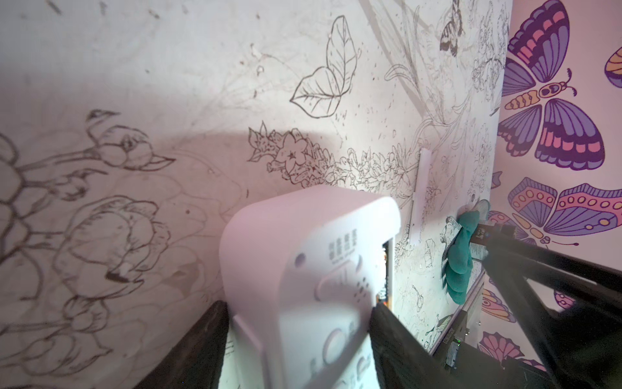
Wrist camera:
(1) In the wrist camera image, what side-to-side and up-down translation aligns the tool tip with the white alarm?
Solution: Approximately 0.002 meters right and 0.045 meters up.
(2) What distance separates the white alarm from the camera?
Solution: 0.066 meters or so.
